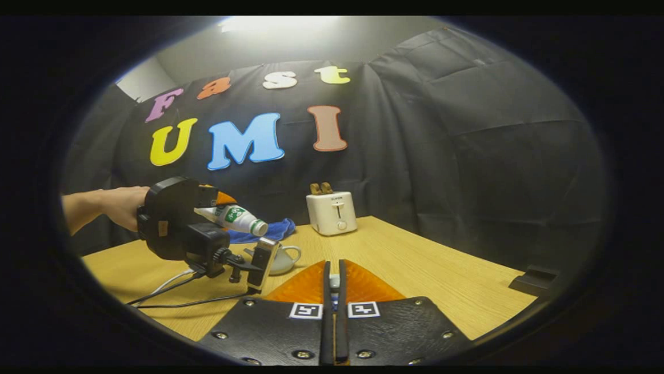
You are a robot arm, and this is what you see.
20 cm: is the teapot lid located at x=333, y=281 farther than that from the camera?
Nope

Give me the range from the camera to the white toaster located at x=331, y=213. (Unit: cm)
54.5

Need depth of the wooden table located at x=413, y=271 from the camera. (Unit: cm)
24.9

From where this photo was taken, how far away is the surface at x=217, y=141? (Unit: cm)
70.7

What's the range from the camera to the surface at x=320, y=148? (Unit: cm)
78.6

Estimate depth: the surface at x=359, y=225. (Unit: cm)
65.5

